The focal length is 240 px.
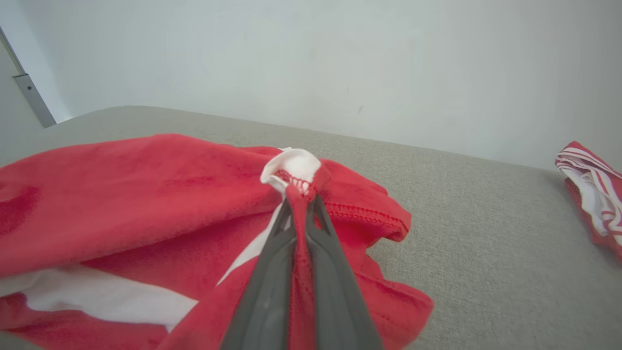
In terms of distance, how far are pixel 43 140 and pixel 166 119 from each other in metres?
0.174

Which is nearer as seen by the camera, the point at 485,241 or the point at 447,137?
the point at 485,241

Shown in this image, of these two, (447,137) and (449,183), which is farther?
(447,137)

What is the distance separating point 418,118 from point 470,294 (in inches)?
16.32

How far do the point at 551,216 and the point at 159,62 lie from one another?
2.779 ft

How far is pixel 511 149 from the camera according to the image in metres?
0.463

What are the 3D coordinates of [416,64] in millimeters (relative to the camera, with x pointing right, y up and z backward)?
(197, 243, -445)

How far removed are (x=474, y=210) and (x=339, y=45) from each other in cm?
40.2

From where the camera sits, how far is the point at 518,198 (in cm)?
25.8

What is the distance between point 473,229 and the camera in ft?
0.703

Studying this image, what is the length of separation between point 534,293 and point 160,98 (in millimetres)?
869

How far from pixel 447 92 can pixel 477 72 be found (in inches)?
2.19

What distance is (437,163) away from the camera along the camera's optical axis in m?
0.318

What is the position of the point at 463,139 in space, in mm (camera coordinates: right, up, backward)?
(311, 112, -484)

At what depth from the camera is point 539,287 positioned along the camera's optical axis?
6.66 inches

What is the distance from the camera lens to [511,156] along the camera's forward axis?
0.470 meters

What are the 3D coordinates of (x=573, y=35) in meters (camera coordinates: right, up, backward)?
(0.415, 0.250, -0.348)

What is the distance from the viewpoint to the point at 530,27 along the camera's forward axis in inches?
14.28

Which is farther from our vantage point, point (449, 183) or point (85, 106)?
point (85, 106)

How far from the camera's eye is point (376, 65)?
467 mm

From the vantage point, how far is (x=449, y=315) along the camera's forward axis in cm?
15.3

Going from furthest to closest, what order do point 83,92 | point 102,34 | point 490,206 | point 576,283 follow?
point 83,92
point 102,34
point 490,206
point 576,283

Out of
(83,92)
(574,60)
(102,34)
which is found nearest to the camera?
(574,60)
